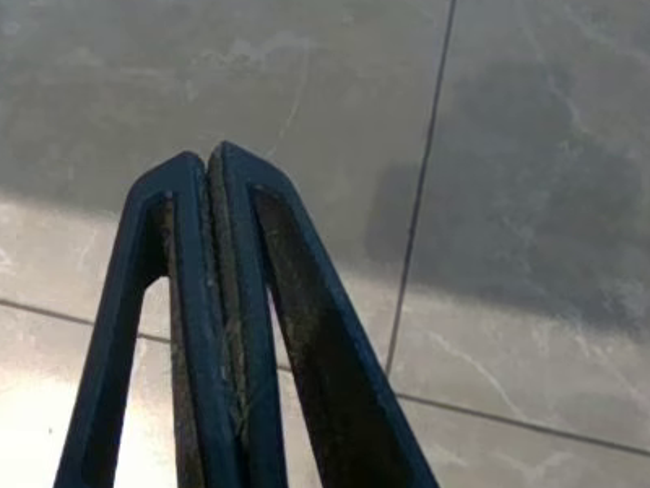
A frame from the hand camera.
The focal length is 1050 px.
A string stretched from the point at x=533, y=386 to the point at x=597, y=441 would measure 2in.
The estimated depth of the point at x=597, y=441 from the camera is 27in.
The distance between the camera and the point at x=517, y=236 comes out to 28in.
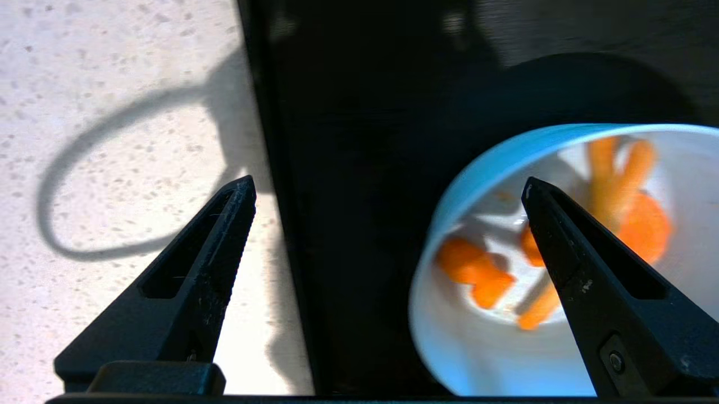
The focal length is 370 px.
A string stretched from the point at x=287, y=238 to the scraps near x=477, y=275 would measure 4in.
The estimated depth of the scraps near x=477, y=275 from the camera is 6in.
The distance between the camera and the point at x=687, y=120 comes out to 6in.
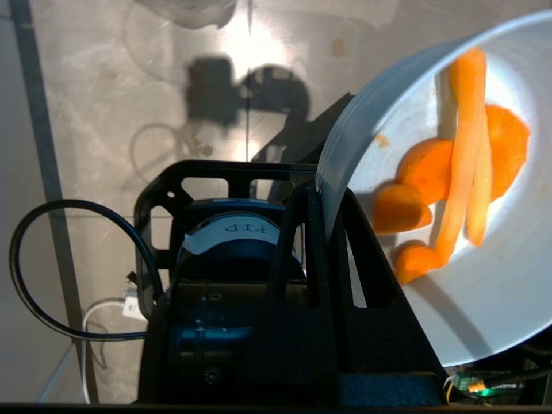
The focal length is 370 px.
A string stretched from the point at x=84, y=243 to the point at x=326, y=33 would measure 25in.
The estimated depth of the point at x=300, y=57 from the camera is 28in.
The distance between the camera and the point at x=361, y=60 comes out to 29in.
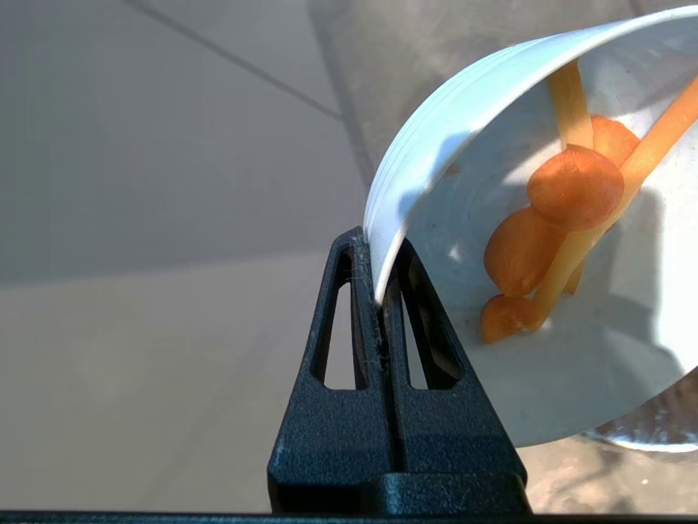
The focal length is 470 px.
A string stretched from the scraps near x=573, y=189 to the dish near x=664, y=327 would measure 3in.
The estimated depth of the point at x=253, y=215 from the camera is 15in.
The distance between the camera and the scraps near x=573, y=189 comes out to 6in.
